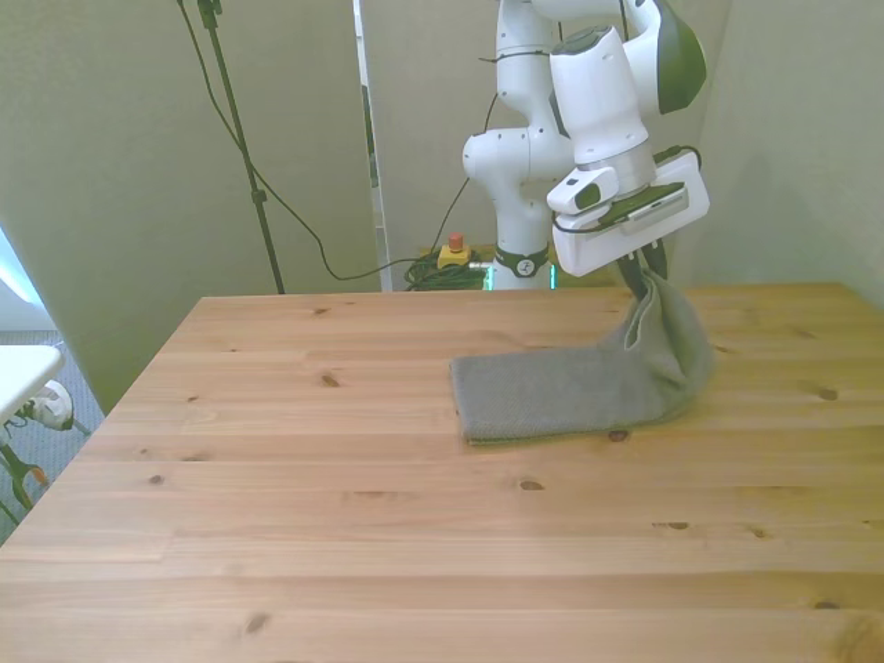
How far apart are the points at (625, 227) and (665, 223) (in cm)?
5.4
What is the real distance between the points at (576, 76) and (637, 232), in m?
0.199
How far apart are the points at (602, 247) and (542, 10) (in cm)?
38.7
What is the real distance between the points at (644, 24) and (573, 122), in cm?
19.3
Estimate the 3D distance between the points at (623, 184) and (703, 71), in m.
0.170
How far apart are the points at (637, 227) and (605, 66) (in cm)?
19.0
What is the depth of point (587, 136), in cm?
61.1
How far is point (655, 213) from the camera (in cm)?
66.6
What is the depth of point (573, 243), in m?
0.652
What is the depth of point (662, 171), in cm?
65.6
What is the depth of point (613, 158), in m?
0.613
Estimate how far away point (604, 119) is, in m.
0.592
